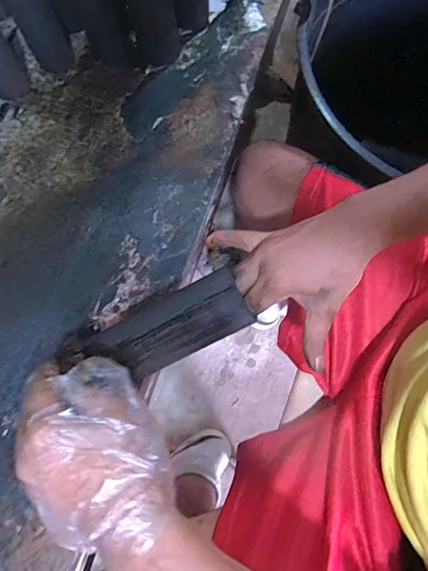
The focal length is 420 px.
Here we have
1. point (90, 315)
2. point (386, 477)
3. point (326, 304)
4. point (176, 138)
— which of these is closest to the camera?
point (326, 304)

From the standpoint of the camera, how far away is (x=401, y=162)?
96.7 centimetres

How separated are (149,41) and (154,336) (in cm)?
41.4

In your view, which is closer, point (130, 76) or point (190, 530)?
point (190, 530)

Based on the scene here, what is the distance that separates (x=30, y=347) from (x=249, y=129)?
2.846 ft

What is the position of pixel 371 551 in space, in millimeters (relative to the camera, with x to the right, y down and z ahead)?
(143, 239, 410)

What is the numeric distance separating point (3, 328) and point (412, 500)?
1.358 ft

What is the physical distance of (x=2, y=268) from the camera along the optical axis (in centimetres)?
47.2

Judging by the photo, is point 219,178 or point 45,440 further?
point 219,178

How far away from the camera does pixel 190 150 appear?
1.650ft

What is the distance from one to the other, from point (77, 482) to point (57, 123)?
414 millimetres

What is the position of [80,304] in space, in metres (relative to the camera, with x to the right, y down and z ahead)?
(-0.142, 0.019, 0.460)

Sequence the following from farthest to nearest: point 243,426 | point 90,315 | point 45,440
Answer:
1. point 243,426
2. point 90,315
3. point 45,440

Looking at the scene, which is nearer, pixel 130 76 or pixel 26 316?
pixel 26 316

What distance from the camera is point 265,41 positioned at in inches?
21.20

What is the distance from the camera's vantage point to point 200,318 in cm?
35.8

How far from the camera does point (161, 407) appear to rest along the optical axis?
0.931m

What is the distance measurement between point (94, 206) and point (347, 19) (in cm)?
57.5

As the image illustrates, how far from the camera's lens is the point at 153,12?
503 mm

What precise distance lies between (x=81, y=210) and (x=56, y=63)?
214 millimetres

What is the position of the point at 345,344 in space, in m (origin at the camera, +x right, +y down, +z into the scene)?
(0.157, 0.068, 0.516)

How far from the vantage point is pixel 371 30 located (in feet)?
2.379

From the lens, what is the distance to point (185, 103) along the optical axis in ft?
1.706
